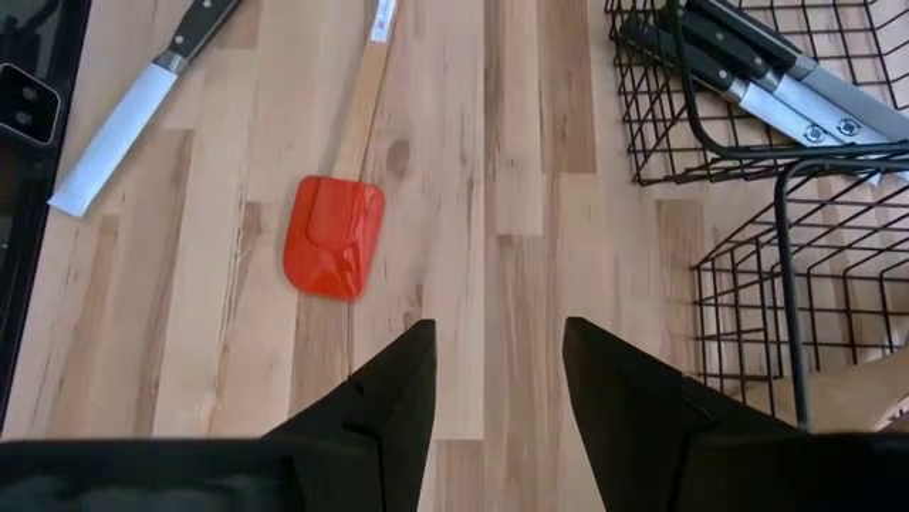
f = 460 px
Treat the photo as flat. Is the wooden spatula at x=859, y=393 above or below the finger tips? Below
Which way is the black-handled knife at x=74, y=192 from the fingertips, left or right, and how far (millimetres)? Left by 284 mm
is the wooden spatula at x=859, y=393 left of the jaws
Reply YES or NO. NO
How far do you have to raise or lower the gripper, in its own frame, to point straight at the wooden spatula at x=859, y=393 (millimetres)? Down by 125 mm
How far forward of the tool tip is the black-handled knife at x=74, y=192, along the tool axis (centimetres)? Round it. 22 cm
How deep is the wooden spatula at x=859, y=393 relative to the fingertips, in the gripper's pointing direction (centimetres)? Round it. 14 cm
